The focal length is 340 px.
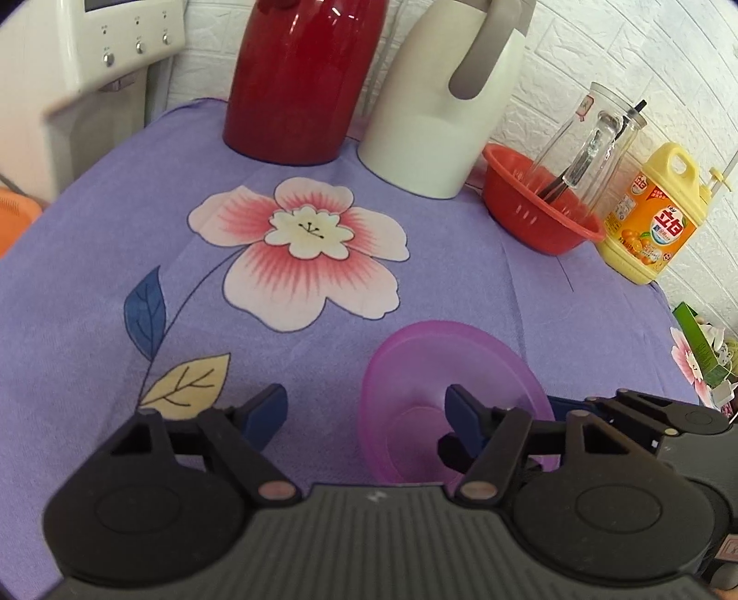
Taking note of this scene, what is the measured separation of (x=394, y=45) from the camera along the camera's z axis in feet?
1.111

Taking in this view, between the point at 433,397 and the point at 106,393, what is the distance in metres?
0.167

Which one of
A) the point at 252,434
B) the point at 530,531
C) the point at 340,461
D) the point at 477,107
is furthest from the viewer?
the point at 477,107

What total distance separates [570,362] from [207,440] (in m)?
0.274

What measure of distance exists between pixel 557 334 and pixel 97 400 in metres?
0.328

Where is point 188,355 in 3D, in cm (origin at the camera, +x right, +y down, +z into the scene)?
(-9.4, 2.4, 14.9)

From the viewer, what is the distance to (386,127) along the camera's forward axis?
308 millimetres

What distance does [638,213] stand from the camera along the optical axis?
38.9cm

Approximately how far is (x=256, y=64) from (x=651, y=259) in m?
0.591

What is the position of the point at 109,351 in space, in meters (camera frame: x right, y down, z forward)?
(-0.135, 0.022, 0.131)

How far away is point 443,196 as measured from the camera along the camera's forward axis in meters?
0.353

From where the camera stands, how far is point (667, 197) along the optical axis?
0.351m

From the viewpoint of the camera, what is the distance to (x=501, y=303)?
0.884 feet

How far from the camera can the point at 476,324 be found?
0.790ft

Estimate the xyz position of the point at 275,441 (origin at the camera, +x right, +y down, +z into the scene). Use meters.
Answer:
(-0.047, 0.060, 0.141)

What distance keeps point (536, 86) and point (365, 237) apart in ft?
1.154

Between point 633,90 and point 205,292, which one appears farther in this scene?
point 633,90

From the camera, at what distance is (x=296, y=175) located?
29.0 cm

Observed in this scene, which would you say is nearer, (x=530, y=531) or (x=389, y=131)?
(x=530, y=531)

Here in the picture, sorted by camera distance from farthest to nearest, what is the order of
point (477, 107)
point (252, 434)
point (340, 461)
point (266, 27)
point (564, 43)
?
point (564, 43), point (477, 107), point (266, 27), point (340, 461), point (252, 434)

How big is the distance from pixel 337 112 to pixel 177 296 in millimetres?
234

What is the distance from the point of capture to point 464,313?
0.800 feet

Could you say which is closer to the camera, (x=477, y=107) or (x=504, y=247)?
(x=477, y=107)
